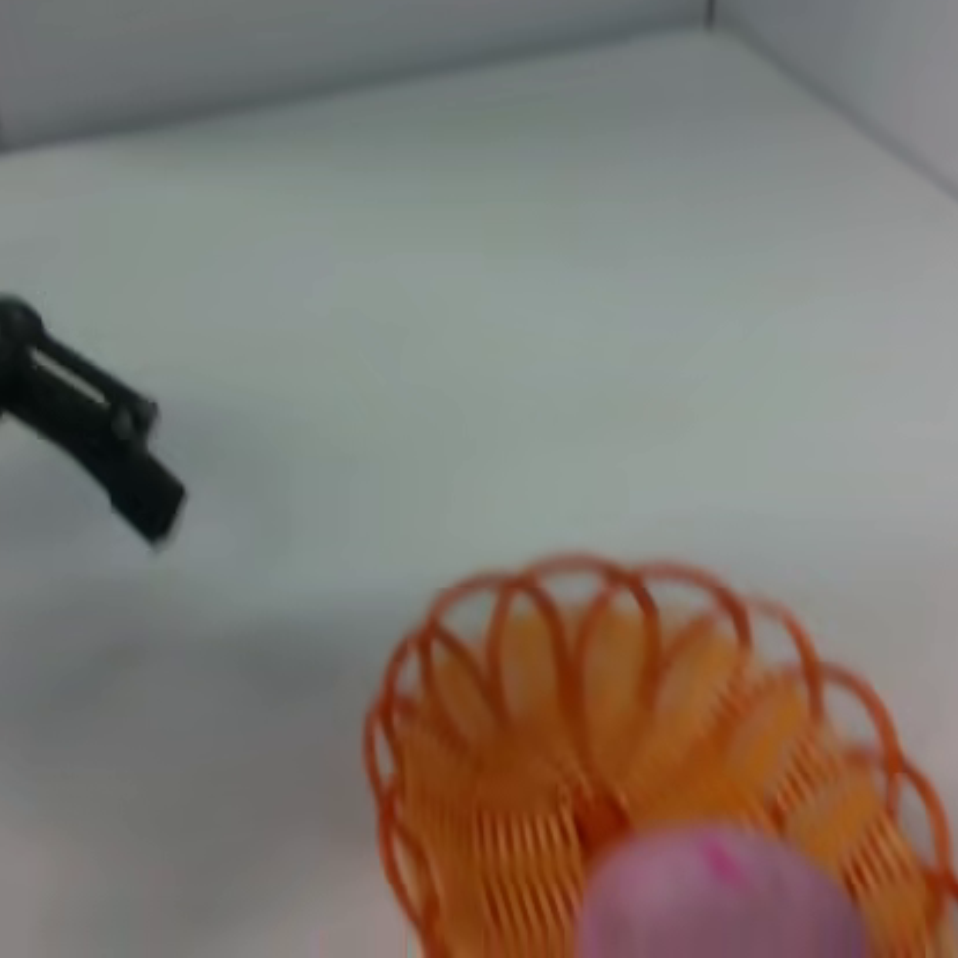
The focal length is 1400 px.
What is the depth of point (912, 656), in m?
0.412
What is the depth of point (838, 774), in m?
0.338
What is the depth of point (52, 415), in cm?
34.2
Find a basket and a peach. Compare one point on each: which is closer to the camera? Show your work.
Basket: pixel (517, 776), depth ~ 37.4 cm
Peach: pixel (716, 892), depth ~ 28.3 cm
Depths: 28.3 < 37.4
Closer: peach
